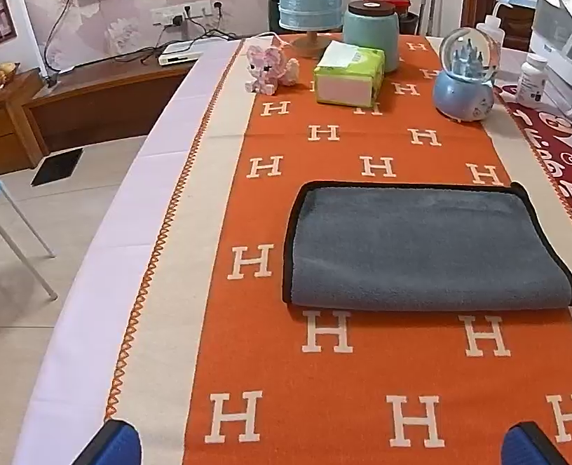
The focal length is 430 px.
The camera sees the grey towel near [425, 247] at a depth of 17.0 in.
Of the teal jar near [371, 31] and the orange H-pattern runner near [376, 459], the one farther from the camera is the teal jar.
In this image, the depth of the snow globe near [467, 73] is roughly 23.9 in.
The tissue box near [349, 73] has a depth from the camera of 25.9 in.
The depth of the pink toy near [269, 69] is 28.6 in.
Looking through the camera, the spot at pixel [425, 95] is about 28.4 in away.
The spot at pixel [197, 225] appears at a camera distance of 20.0 in.
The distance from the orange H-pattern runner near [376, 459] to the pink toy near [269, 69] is 25.2 in.
